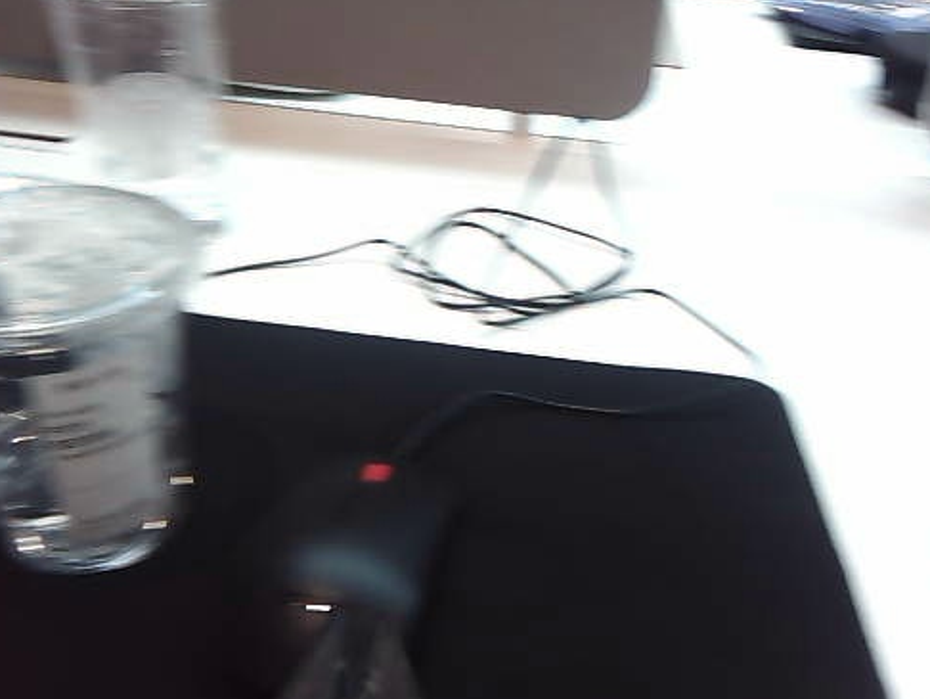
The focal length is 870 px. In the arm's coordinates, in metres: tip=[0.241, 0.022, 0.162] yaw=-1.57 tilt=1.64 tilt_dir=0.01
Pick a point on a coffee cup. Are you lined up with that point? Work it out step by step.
Coffee cup: at (44, 374)
Where the gripper would land if lowered vertically: below the image
Offset right in the image ~ -0.101 m
Offset up in the image ~ 0.135 m
Image right, in the arm's axes = (cos(yaw), sin(yaw)) = (cos(-1.57), sin(-1.57)) = (0.001, -1.000)
Image up, in the arm's axes = (-sin(yaw), cos(yaw)) = (1.000, 0.001)
Move = offset right * image right + offset up * image up = -0.101 * (0.001, -1.000) + 0.135 * (1.000, 0.001) = (0.135, 0.101) m
Target = tip + move = (0.241, 0.022) + (0.135, 0.101) = (0.376, 0.123) m
Length of the move = sqrt(0.135**2 + 0.101**2) = 0.169 m
Lined up (within 0.02 m)? 0.169 >= 0.02, so no
